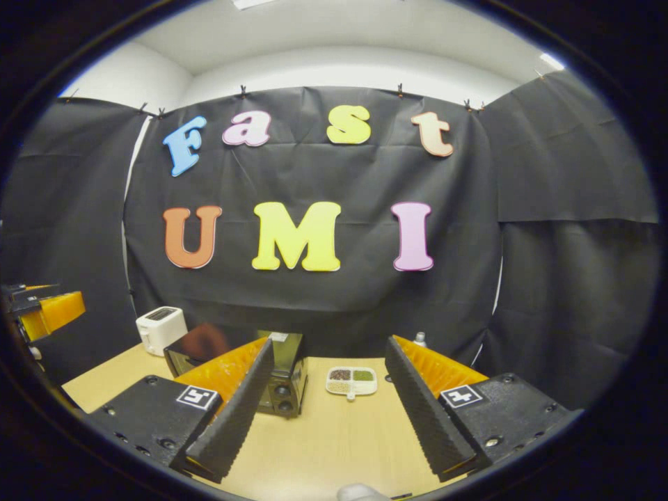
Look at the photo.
- Need depth of the surface at x=224, y=130 from the camera. I need it in cm. No need to be exact. Answer in JSON.
- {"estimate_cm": 79}
- I want to know how far the surface at x=234, y=250 is from the camera. I need it in cm. No need to be exact. Answer in JSON.
- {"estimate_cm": 81}
- Compared with the surface at x=504, y=296, is the surface at x=293, y=391 farther from the camera? Answer in JSON.
- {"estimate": false}
